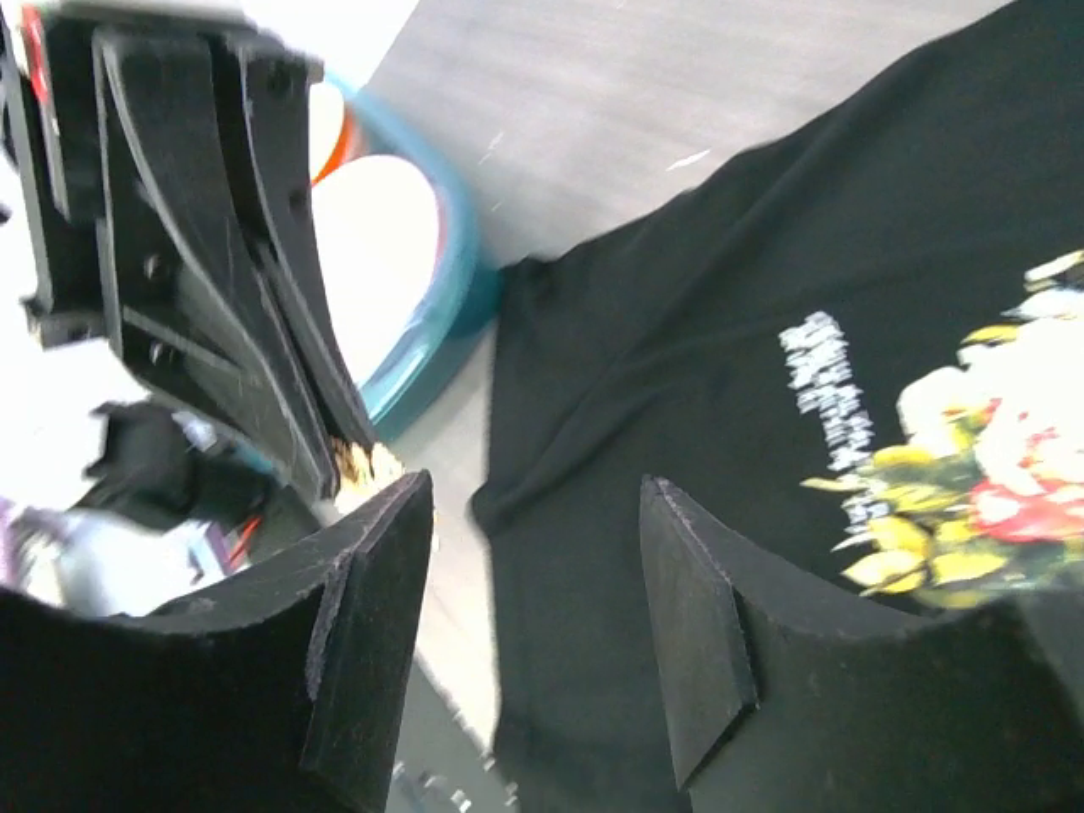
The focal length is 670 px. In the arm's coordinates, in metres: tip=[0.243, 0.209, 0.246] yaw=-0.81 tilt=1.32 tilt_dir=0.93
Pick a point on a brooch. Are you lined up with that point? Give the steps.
Brooch: pixel (358, 459)
Spot straight below the gripper: (783, 592)
Error right in the picture ≈ -0.065 m
Error up in the picture ≈ 0.018 m
Picture right, in the arm's axes = (cos(yaw), sin(yaw)) = (cos(-0.81), sin(-0.81)) = (0.689, -0.724)
Picture up, in the arm's axes = (-sin(yaw), cos(yaw)) = (0.724, 0.689)
Move = error right × picture right + error up × picture up = -0.065 × (0.689, -0.724) + 0.018 × (0.724, 0.689) = (-0.032, 0.059) m
Goal = tip + move = (0.243, 0.209) + (-0.032, 0.059) = (0.211, 0.268) m
Distance to move = √((-0.032)² + 0.059²) = 0.067 m
Lined up (within 0.02 m)? 0.067 ≥ 0.02, so no
